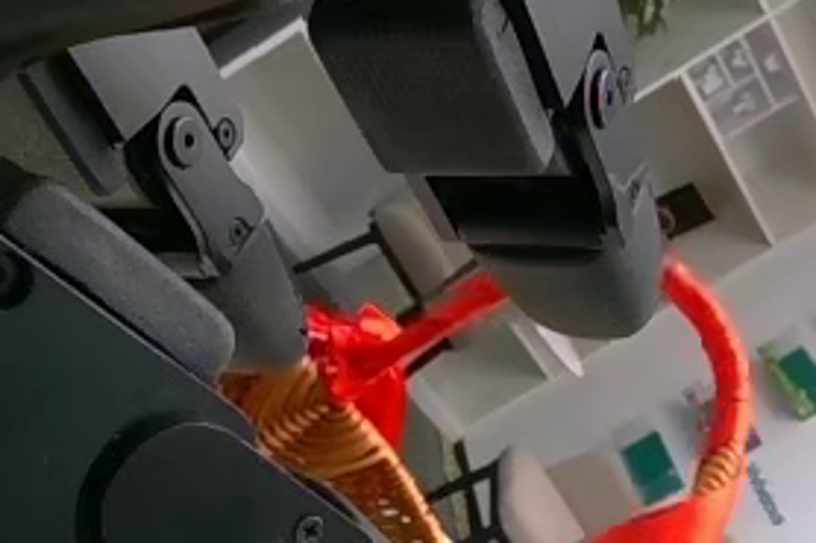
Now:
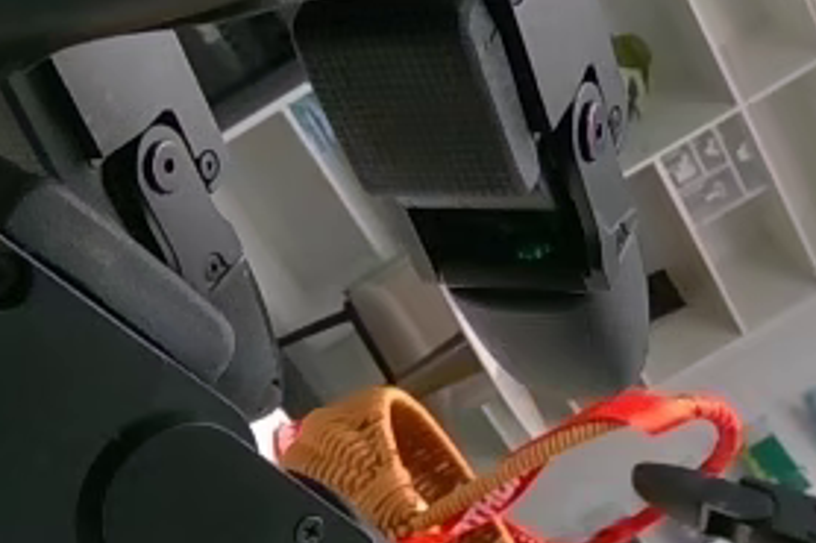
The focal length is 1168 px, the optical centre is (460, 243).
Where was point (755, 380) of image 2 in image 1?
[784, 292]
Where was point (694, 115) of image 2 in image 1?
[720, 25]
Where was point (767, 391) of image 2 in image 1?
[796, 304]
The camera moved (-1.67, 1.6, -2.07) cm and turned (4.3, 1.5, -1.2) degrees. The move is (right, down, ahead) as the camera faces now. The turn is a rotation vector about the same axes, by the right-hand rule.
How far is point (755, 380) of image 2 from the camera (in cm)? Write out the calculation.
In image 1: (784, 292)
Lens distortion: small
With the camera's turn undone = (784, 292) rotated by (-4.3, -1.5, 1.2) degrees = (751, 386)
Disparity in y = 386 - 380 = 6 px, too small to triangulate
Depth by eye ≈ 402.5 cm
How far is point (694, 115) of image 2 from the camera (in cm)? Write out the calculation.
In image 1: (720, 25)
Lens distortion: small
With the camera's turn undone = (720, 25) rotated by (-4.3, -1.5, 1.2) degrees = (689, 121)
Disparity in y = 121 - 115 = 6 px, too small to triangulate
Depth by eye ≈ 396.7 cm
